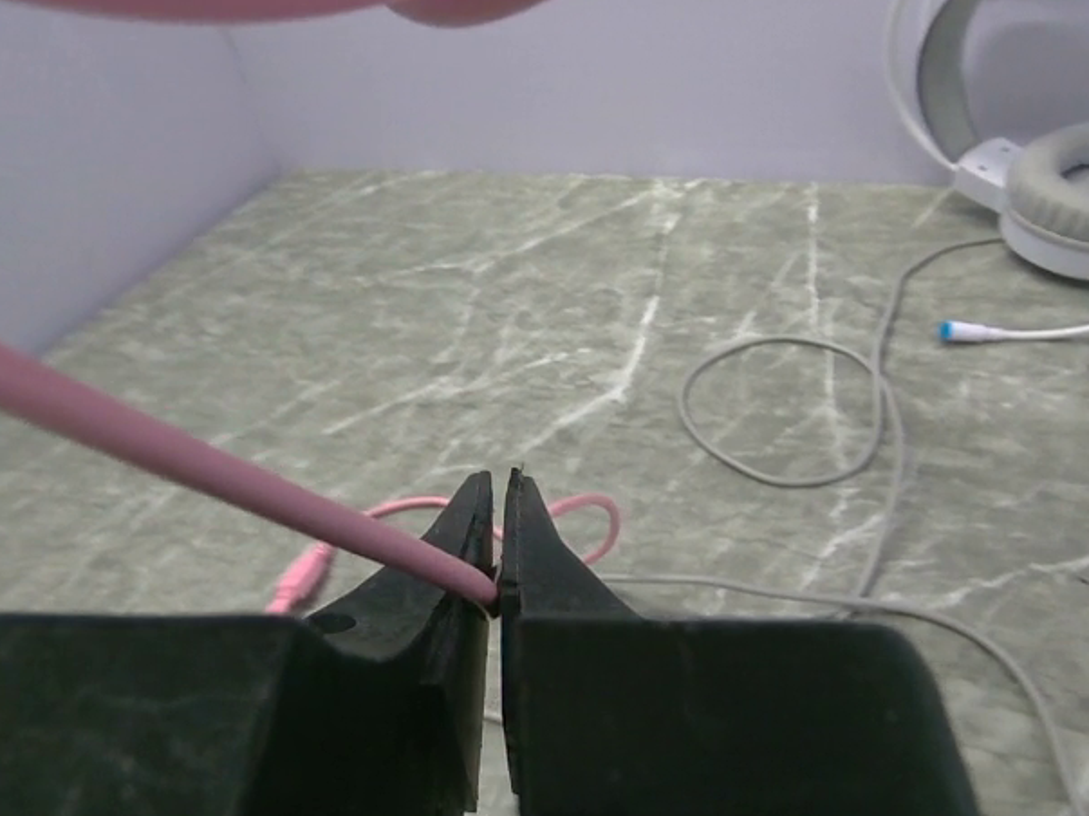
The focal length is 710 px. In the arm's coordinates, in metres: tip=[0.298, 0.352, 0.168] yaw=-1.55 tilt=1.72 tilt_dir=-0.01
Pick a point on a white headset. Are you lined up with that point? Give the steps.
White headset: pixel (1019, 183)
Where the gripper would land if lowered vertically: (604, 789)
Offset right in the image ≈ 0.266 m
Offset up in the image ≈ 0.286 m
Image right, in the arm's axes = (cos(yaw), sin(yaw)) = (cos(-1.55), sin(-1.55)) = (0.021, -1.000)
Image up, in the arm's axes = (-sin(yaw), cos(yaw)) = (1.000, 0.021)
Move = offset right * image right + offset up * image up = 0.266 * (0.021, -1.000) + 0.286 * (1.000, 0.021) = (0.292, -0.260) m
New position = tip + move = (0.298, 0.352) + (0.292, -0.260) = (0.590, 0.092) m
Distance to move = sqrt(0.292^2 + (-0.260)^2) = 0.391 m
Lined up (within 0.02 m)? 0.391 >= 0.02, so no
